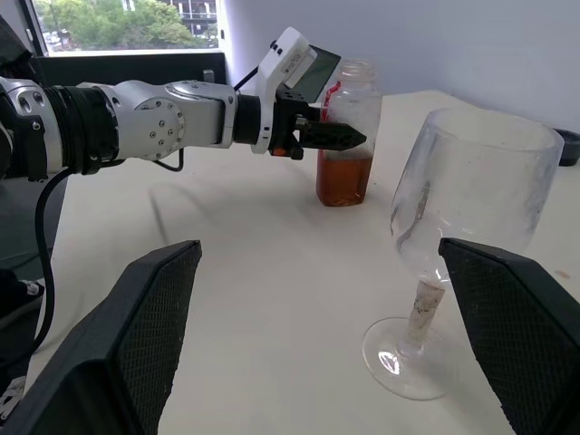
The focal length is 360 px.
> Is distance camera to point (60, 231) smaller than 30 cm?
No.
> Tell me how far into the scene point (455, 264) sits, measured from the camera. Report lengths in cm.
9.8 cm.
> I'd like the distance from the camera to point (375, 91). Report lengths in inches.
14.4 in.
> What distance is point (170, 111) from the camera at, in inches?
12.3 in.
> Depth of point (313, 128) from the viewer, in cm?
35.4 cm.
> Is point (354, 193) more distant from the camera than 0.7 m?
No.
